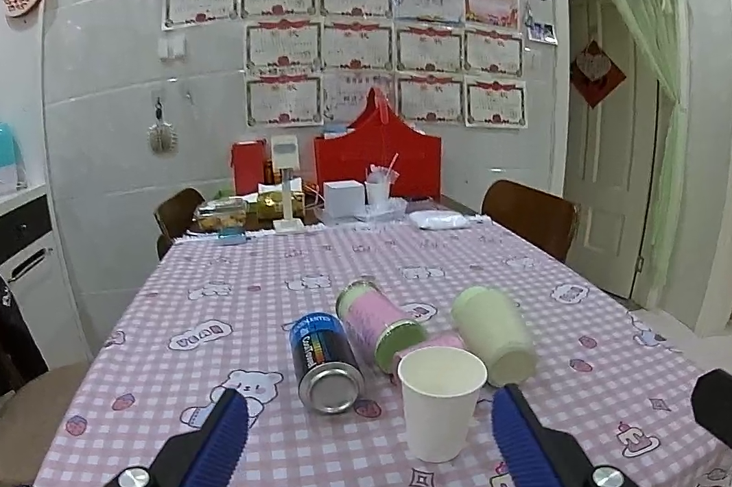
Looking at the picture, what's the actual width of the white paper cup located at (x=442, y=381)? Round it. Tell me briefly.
In reality, the white paper cup located at (x=442, y=381) is 2 in wide.
